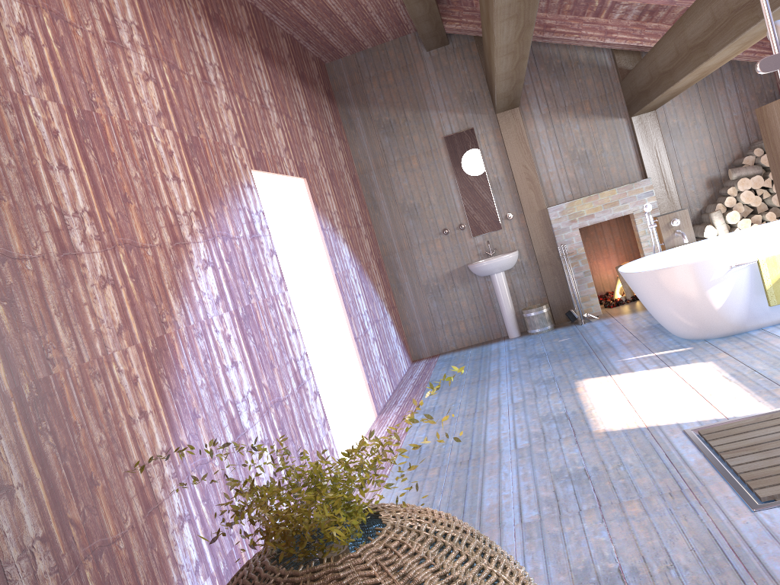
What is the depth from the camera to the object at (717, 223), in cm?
695.7
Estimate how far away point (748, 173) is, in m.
6.867
